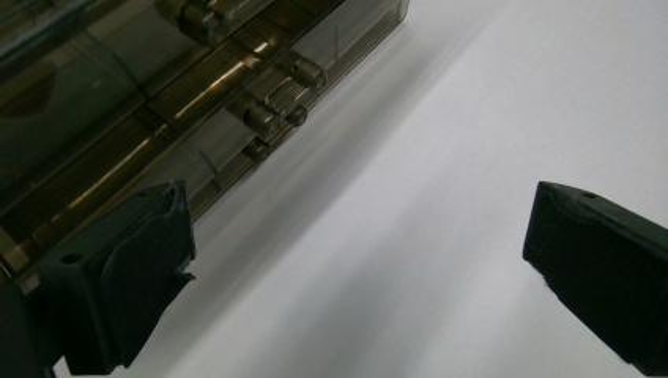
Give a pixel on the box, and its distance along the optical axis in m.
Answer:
(159, 103), 0.113 m

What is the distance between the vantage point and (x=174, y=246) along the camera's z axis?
0.259 ft

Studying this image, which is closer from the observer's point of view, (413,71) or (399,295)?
(399,295)

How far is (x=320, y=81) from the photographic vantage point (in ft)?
0.431

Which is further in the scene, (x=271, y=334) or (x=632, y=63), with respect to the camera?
(x=632, y=63)

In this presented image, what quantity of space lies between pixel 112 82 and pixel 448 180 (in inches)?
5.68

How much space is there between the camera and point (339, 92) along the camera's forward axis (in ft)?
0.630

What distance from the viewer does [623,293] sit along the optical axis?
0.066m

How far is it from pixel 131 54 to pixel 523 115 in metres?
0.186

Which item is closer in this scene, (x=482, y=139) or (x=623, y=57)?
(x=482, y=139)

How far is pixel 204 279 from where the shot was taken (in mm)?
152

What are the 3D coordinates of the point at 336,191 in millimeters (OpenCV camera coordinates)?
(1, 1, 169)

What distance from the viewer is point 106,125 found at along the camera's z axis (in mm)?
101

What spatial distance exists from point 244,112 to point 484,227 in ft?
0.394

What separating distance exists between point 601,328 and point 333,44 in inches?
5.69

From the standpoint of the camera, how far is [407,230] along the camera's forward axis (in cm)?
16.2

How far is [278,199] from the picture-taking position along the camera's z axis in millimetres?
167

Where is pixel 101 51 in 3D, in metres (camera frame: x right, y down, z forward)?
(-0.058, -0.035, 0.085)
